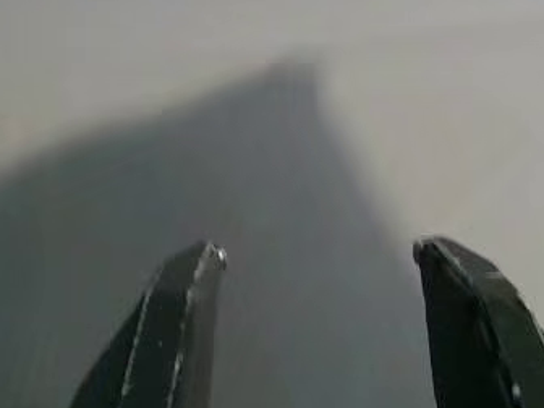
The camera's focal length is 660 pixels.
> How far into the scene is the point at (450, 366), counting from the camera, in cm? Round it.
9 centimeters.
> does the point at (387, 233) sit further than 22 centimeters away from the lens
Yes.
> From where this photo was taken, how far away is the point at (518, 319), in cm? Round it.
8 centimeters.
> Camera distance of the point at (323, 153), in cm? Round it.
38 centimeters.
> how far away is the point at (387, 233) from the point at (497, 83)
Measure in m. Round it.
0.15 meters.
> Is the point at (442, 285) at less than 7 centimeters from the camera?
No.
